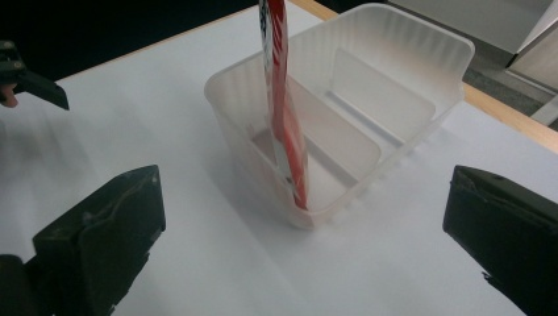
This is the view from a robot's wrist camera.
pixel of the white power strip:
Not found
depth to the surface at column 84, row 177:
30 cm
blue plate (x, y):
Blue plate not visible
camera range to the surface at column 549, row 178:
28 cm
